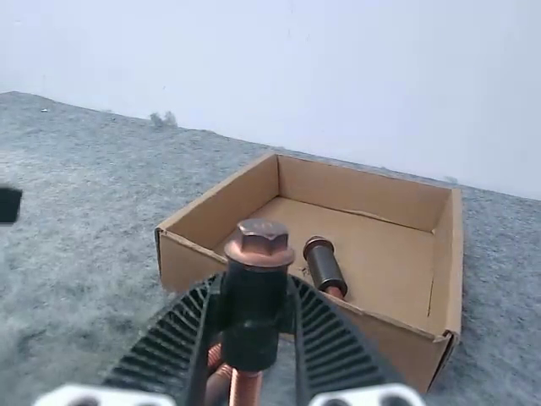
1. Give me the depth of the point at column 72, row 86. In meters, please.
0.556
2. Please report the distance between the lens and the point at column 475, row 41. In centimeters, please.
36.7
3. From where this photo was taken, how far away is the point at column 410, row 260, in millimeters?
299
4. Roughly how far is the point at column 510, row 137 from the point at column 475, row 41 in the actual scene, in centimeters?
10.5
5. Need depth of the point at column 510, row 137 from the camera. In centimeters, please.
39.3
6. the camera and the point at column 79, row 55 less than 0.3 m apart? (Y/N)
N
